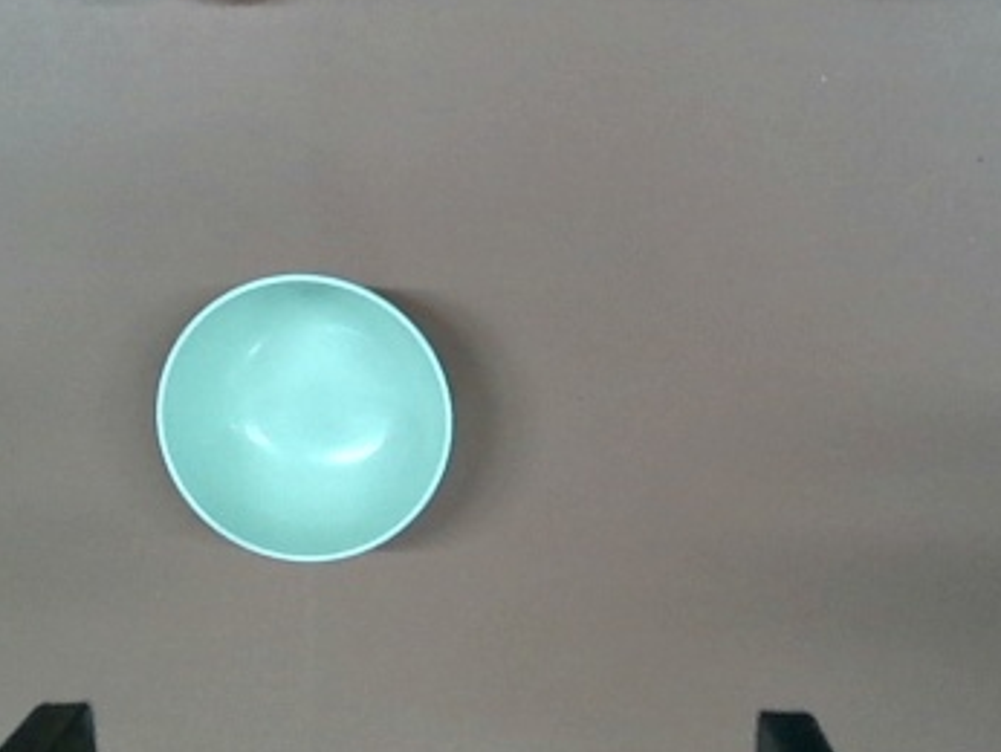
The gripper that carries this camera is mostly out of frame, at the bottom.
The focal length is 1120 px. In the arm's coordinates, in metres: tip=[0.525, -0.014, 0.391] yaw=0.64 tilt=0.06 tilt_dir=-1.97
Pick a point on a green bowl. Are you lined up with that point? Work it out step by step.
Green bowl: pixel (302, 397)
Where the gripper would land: (524, 330)
Error right in the image ≈ -0.112 m
Error up in the image ≈ -0.033 m
Image right, in the arm's axes = (cos(yaw), sin(yaw)) = (cos(0.64), sin(0.64)) = (0.802, 0.597)
Image up, in the arm's axes = (-sin(yaw), cos(yaw)) = (-0.597, 0.802)
Move = error right * image right + error up * image up = -0.112 * (0.802, 0.597) + (-0.033) * (-0.597, 0.802) = (-0.070, -0.093) m
Goal = tip + move = (0.525, -0.014) + (-0.070, -0.093) = (0.455, -0.107) m
Distance to move = sqrt((-0.070)^2 + (-0.093)^2) = 0.116 m
Lined up (within 0.02 m)? 0.116 >= 0.02, so no
